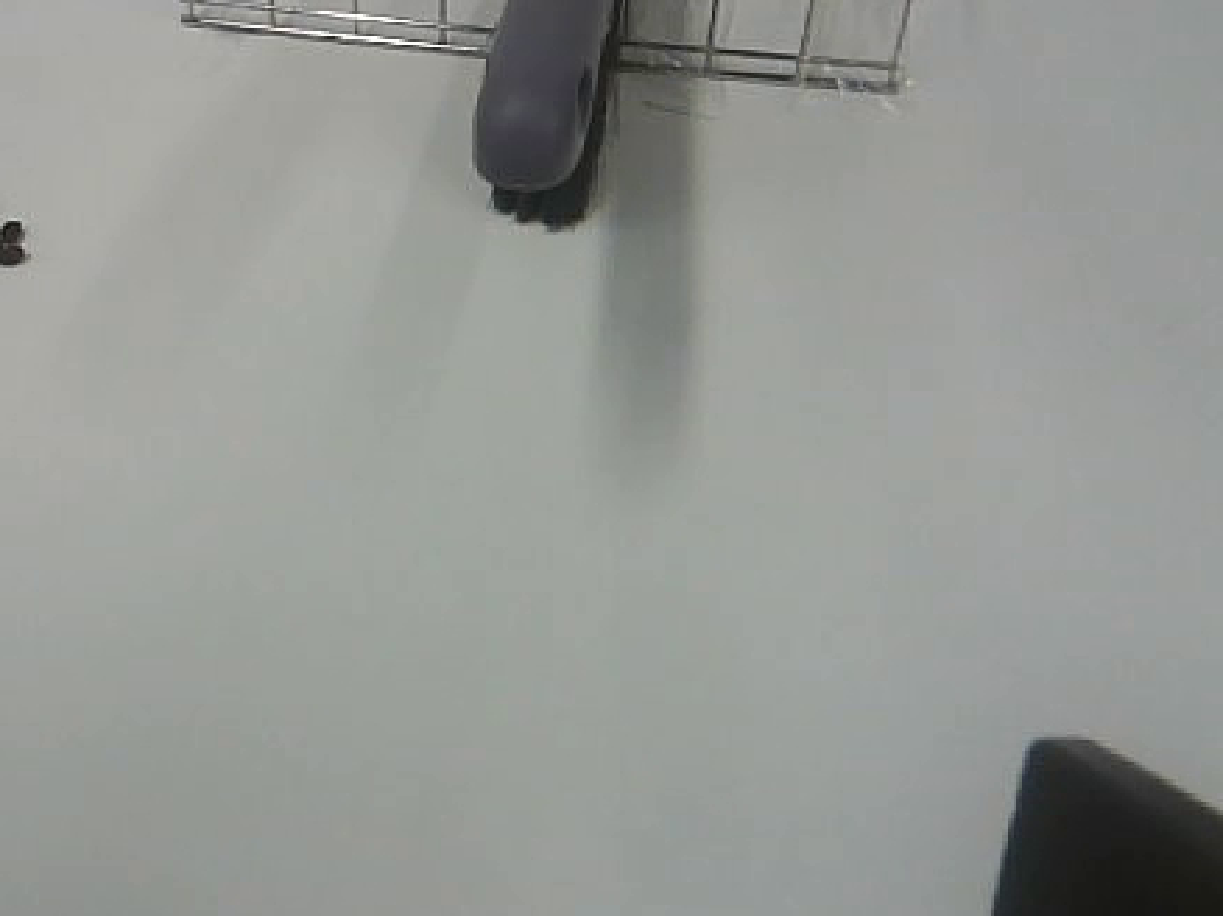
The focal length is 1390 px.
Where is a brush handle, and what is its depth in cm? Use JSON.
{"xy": [537, 99], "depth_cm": 34.1}
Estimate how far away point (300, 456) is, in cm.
44.4
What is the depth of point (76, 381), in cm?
46.6
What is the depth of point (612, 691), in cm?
38.8
